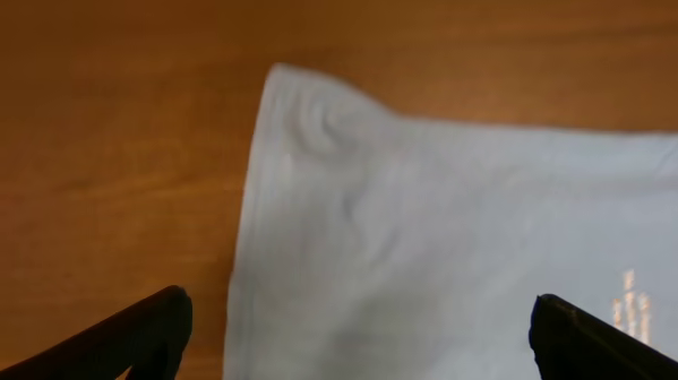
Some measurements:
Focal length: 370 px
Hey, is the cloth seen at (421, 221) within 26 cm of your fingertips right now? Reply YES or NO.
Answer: YES
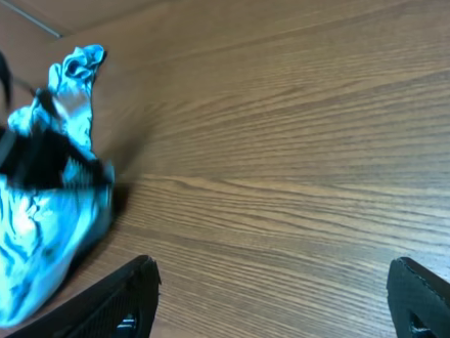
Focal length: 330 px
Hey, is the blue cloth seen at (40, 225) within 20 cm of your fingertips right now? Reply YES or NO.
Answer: NO
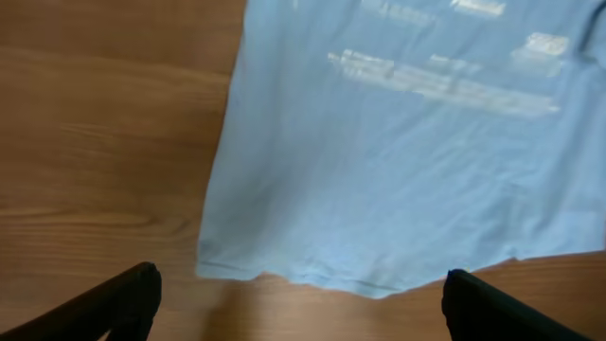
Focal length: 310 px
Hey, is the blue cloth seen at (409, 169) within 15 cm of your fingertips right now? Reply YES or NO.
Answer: NO
